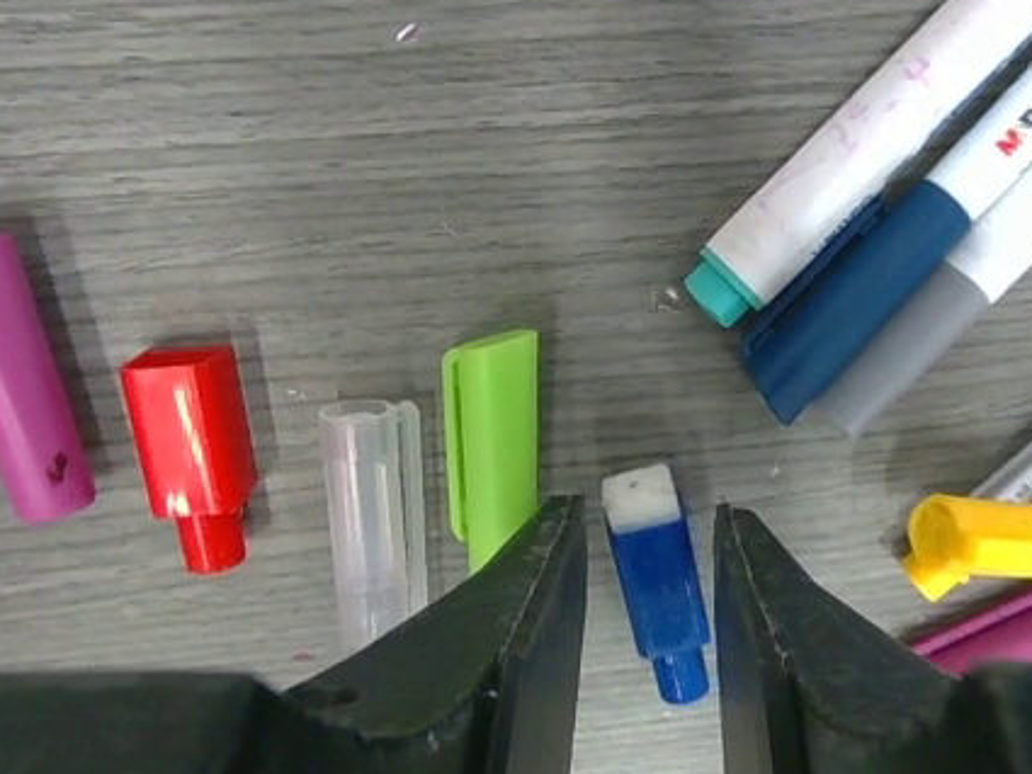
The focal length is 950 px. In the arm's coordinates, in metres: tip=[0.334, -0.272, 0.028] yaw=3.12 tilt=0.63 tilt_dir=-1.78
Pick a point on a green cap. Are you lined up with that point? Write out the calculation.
Green cap: pixel (494, 372)
Spot straight below the gripper: (644, 521)
Offset right in the image ≈ -0.023 m
Offset up in the image ≈ 0.025 m
Image right, in the arm's axes = (cos(yaw), sin(yaw)) = (cos(3.12), sin(3.12)) = (-1.000, 0.022)
Image up, in the arm's axes = (-sin(yaw), cos(yaw)) = (-0.022, -1.000)
Move = offset right × image right + offset up × image up = -0.023 × (-1.000, 0.022) + 0.025 × (-0.022, -1.000) = (0.022, -0.026) m
New position = tip + move = (0.334, -0.272) + (0.022, -0.026) = (0.356, -0.298) m
Distance to move = √(0.022² + (-0.026)²) = 0.034 m
Lined up (within 0.02 m)? 0.034 ≥ 0.02, so no
